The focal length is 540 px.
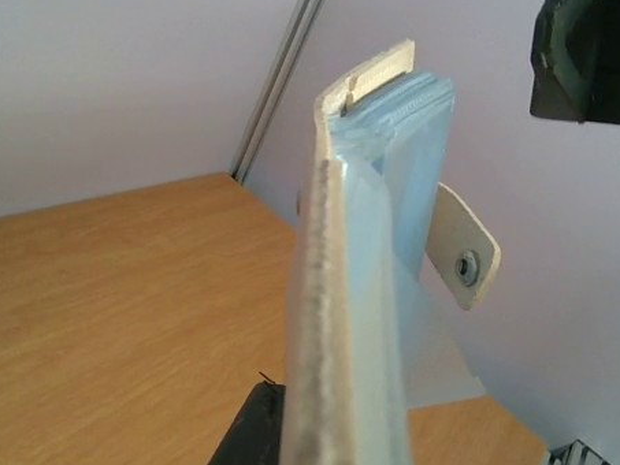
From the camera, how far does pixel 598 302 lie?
746 millimetres

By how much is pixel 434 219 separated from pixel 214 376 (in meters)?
0.511

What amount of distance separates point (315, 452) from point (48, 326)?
1.961 feet

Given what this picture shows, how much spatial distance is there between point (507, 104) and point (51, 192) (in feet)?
2.105

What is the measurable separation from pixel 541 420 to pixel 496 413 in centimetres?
9.9

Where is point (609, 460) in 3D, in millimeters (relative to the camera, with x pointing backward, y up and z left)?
(-790, -330, -434)

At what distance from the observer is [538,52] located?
6.52 inches

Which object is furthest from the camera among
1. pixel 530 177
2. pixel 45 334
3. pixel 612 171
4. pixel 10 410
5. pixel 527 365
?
pixel 527 365

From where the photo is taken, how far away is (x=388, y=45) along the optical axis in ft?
2.705

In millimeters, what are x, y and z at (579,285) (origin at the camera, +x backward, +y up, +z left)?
(-753, -73, -374)

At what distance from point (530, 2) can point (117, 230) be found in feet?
2.099

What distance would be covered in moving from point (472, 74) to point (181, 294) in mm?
510

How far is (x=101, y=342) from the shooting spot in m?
0.592

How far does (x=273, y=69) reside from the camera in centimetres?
92.5

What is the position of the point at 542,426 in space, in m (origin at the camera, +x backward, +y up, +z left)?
(-0.830, -0.295, -0.355)

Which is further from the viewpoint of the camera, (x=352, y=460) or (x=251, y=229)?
(x=251, y=229)

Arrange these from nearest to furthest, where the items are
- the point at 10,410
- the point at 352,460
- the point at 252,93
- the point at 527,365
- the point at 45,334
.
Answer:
the point at 352,460
the point at 10,410
the point at 45,334
the point at 527,365
the point at 252,93

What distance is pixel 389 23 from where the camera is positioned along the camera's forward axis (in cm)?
81.5

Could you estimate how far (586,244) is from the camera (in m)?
0.736

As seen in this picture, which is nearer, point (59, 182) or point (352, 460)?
point (352, 460)

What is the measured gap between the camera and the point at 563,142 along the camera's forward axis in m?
0.723

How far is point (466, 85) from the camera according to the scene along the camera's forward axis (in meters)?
0.774

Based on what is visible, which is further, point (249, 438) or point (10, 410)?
point (10, 410)
